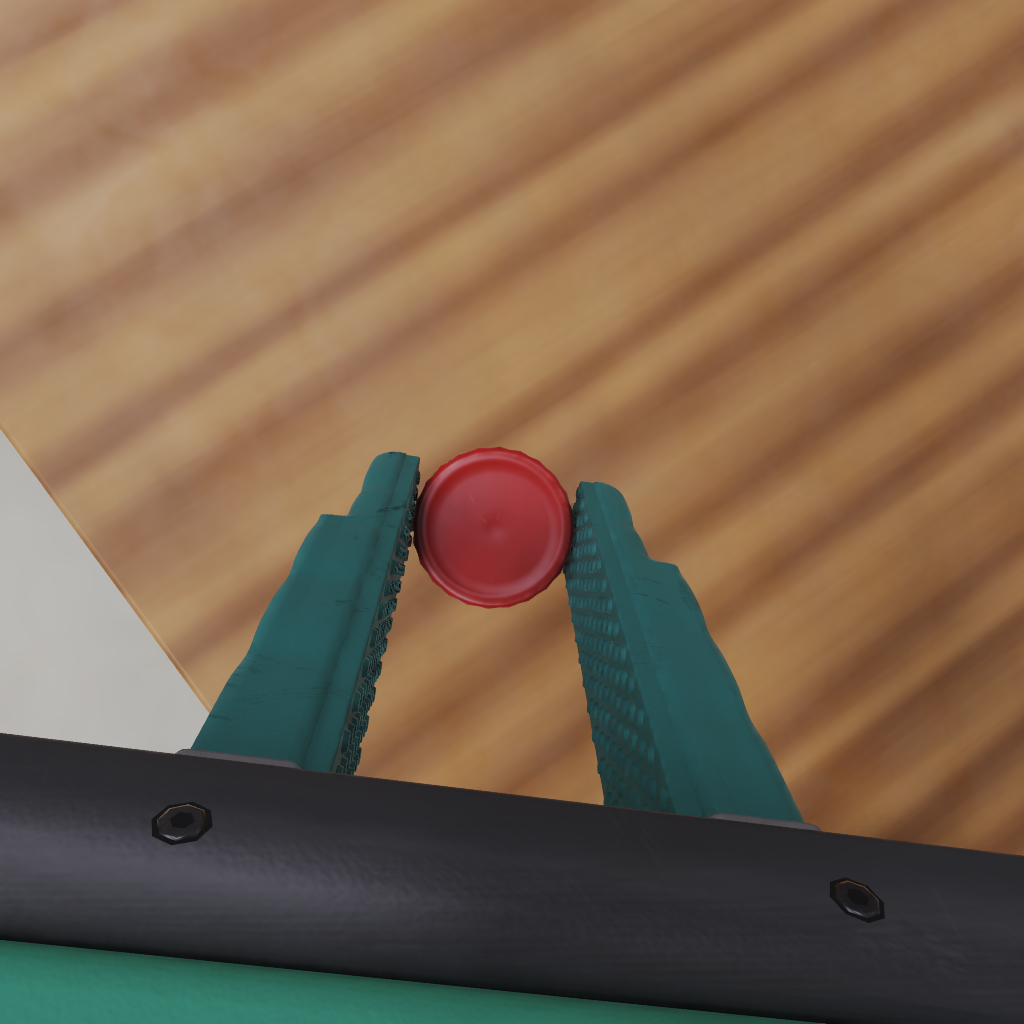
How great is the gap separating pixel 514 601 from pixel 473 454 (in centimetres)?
3.6

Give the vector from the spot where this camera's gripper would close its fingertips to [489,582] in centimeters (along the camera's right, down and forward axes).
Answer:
(-0.1, 1.7, -1.4)

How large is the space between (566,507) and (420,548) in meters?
0.04

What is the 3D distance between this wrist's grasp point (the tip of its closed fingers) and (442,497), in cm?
2.0

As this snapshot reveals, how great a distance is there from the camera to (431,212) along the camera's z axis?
0.37 metres

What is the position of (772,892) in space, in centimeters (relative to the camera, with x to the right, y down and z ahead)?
(2.3, 3.3, 7.2)

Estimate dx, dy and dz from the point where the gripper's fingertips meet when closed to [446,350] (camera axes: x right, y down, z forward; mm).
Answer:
(-25, -73, 164)

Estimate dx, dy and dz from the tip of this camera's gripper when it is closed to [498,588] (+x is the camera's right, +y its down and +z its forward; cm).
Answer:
(0.2, 1.8, -1.4)

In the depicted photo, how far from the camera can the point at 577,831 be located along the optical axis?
0.245 ft

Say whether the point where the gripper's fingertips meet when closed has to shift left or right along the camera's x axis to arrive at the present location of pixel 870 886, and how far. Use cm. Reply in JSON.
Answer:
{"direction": "right", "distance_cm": 3.7}

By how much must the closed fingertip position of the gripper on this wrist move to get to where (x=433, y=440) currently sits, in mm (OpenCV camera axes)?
(-31, -33, 166)

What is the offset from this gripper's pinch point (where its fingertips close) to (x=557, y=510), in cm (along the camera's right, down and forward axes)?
(1.5, 0.0, -1.4)

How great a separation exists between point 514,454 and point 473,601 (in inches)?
1.42

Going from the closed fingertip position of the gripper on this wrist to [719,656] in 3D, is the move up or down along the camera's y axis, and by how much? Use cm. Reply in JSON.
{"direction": "down", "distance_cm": 2.3}

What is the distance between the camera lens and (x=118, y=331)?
0.34 metres

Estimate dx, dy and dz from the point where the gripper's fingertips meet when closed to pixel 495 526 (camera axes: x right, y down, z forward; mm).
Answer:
(1, 3, -15)

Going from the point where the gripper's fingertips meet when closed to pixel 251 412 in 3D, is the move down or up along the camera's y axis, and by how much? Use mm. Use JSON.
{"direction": "up", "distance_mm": 43}

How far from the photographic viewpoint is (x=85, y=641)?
1.15 metres

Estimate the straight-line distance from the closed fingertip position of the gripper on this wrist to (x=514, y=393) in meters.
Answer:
0.18

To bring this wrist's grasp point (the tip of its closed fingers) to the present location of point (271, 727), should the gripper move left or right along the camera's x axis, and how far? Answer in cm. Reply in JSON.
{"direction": "left", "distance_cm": 2.4}
